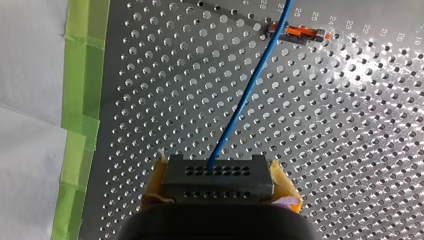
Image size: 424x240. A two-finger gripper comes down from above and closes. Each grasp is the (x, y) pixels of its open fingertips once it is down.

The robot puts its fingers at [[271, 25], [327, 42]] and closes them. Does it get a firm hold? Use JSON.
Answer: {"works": true}

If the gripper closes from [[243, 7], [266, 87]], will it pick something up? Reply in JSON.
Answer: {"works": false, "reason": "misses"}

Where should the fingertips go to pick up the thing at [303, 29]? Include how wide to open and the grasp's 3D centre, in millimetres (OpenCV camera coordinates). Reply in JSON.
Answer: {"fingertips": [[294, 53], [306, 12]], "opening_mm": 29, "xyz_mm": [64, -70, 222]}

